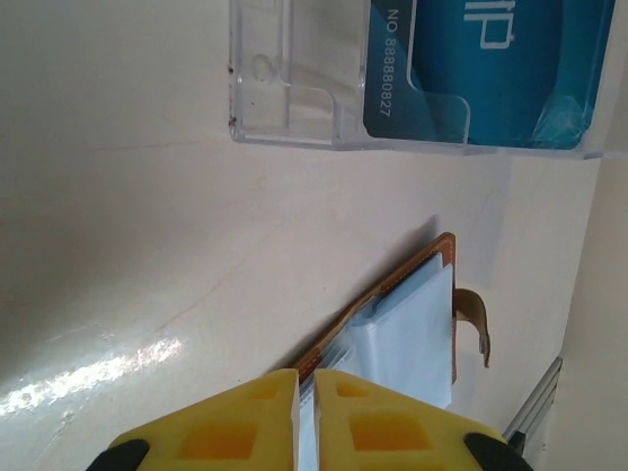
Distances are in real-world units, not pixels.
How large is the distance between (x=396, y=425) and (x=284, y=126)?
92 millimetres

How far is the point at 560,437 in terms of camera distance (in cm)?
71.9

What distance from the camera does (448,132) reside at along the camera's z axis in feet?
0.38

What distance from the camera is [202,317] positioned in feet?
0.41

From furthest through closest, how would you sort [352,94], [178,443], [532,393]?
[532,393]
[352,94]
[178,443]

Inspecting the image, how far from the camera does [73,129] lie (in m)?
0.09

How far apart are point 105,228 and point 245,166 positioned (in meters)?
0.04

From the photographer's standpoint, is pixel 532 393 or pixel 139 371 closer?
pixel 139 371

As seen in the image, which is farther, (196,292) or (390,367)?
(390,367)

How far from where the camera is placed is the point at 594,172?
57.7cm

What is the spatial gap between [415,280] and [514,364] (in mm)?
310

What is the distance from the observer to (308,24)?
13.3cm

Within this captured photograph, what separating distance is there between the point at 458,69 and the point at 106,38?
0.08m

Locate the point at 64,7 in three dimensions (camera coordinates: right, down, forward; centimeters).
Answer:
(-4.8, -4.4, 8.2)

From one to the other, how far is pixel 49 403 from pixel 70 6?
8.4cm

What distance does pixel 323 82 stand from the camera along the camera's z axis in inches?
5.65

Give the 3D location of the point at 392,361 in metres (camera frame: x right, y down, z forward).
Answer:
(0.034, 0.055, 0.195)

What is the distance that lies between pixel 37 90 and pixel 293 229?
84mm

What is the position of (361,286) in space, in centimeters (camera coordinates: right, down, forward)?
(2.0, 2.2, 18.9)

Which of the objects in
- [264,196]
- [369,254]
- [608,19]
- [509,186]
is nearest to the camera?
[608,19]

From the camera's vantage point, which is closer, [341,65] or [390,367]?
[341,65]

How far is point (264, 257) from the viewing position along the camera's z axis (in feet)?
0.46

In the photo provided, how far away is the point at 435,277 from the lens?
0.21m
